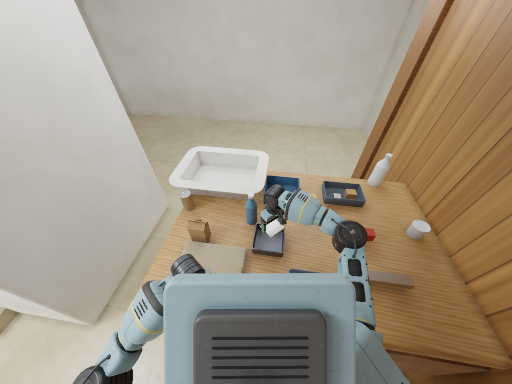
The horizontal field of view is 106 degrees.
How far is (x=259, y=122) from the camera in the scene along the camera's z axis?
3.692 meters

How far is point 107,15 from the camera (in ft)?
9.460

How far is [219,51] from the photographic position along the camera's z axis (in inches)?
117.92

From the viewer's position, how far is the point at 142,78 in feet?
11.286

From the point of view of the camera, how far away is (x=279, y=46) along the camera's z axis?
2.846 meters

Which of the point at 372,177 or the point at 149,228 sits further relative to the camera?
the point at 149,228

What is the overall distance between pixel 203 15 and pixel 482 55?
10.311 ft

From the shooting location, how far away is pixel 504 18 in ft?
2.743

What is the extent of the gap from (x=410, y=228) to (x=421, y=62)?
45.17 inches

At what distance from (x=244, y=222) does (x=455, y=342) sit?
0.993 m

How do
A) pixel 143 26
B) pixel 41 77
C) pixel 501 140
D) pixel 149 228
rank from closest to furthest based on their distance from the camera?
pixel 501 140 → pixel 41 77 → pixel 149 228 → pixel 143 26

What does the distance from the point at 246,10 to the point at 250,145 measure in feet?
5.820

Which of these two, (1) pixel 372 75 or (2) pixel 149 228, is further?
(1) pixel 372 75

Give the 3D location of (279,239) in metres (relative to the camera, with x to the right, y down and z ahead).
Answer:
(0.126, 0.255, 1.046)

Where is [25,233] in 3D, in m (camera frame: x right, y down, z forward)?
(-1.110, 0.200, 0.937)

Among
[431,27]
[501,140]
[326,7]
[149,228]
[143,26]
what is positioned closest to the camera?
[501,140]

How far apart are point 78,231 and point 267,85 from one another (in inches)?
123.39

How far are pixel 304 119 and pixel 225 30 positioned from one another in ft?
5.957

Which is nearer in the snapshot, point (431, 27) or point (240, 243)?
point (240, 243)

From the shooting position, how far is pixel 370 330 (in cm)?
44.6

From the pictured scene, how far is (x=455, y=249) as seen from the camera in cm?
95.1

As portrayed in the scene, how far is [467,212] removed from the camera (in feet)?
2.987

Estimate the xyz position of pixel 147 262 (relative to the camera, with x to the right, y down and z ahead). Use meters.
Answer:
(-0.953, 0.620, 1.710)
